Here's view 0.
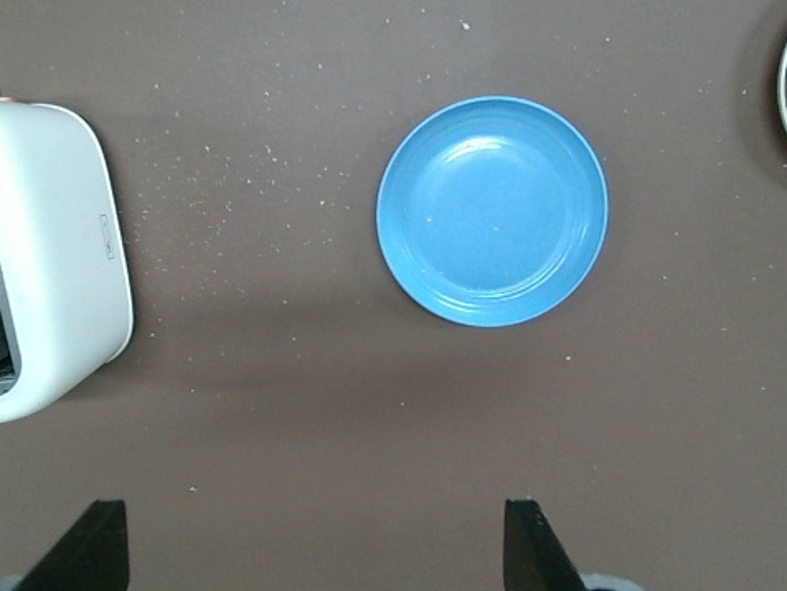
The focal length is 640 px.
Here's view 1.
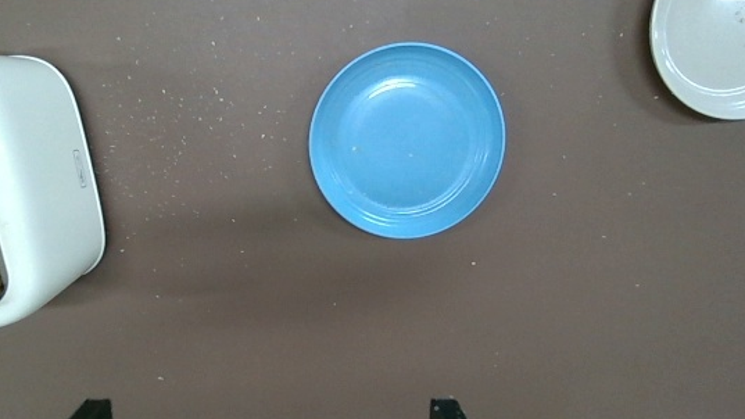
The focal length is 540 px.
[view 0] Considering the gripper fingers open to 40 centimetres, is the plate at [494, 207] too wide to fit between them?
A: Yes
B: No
B
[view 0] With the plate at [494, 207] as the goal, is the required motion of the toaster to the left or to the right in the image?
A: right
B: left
A
